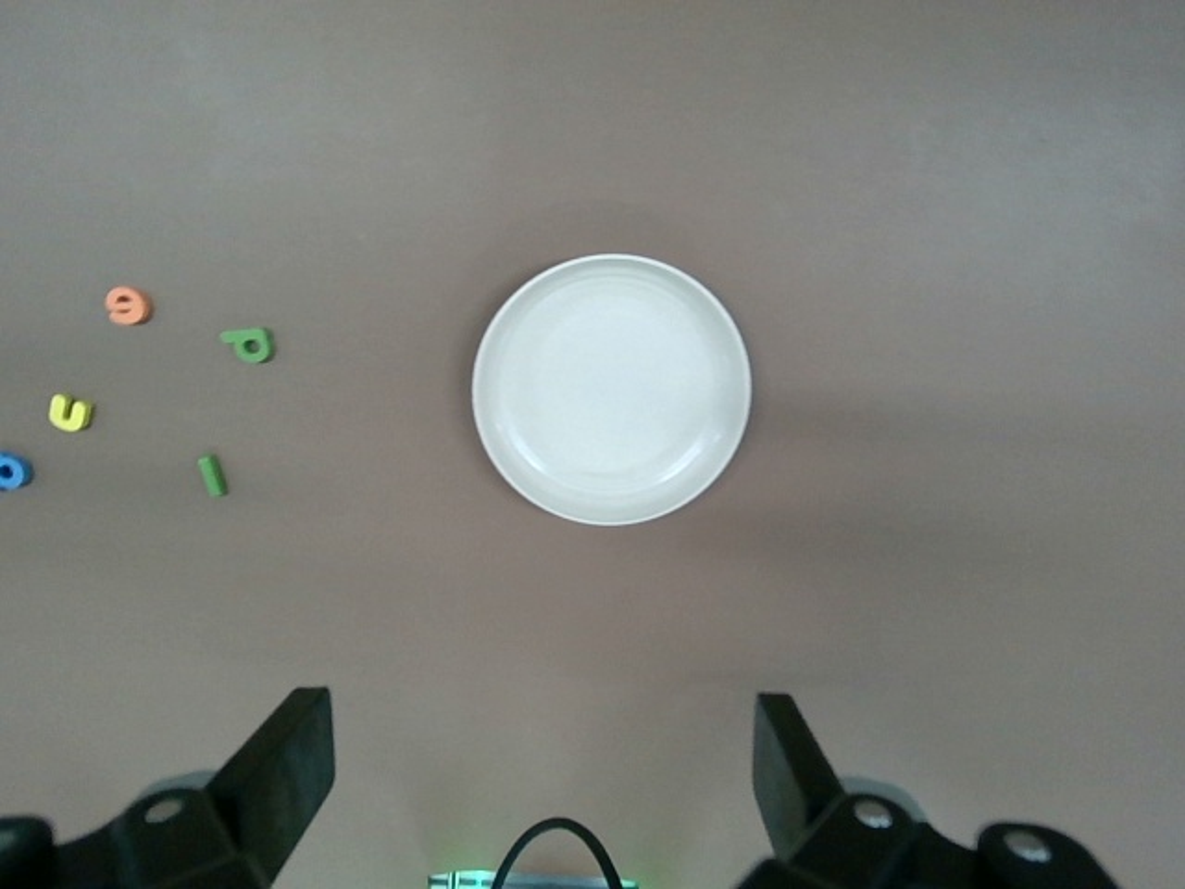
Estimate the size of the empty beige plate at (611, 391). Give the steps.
Physical size ≈ 20.1 cm
Edges: (471, 389), (750, 389)
Apparent size = 750 - 471 = 279 px
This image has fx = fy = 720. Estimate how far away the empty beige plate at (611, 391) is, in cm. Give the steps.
Depth = focal length * physical size / apparent size = 720 * 20.1 / 279 = 51.9 cm
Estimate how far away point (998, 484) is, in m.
0.571
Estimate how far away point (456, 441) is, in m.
0.546
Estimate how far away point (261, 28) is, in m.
0.463
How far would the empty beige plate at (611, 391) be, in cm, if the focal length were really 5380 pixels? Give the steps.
Depth = focal length * physical size / apparent size = 5380 * 20.1 / 279 = 387.6 cm
